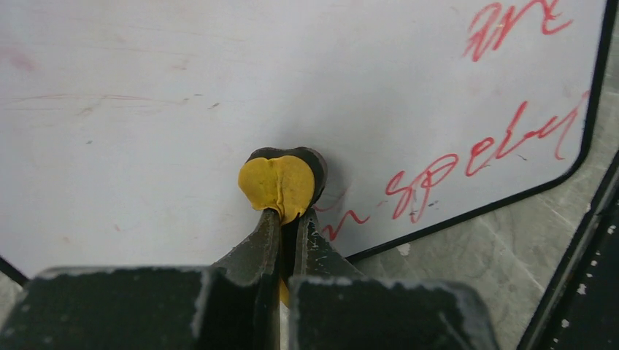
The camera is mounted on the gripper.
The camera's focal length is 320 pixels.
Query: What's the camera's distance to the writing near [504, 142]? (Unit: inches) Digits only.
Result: 6.5
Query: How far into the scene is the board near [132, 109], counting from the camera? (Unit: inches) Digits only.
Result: 5.3
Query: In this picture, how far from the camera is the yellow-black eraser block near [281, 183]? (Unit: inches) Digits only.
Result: 4.9
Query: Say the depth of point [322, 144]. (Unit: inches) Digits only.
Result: 6.1
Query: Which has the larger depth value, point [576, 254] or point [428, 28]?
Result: point [576, 254]
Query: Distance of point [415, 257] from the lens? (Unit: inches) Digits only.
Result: 7.2
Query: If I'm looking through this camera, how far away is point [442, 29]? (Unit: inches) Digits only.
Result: 5.1
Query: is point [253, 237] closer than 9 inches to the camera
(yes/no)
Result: Yes
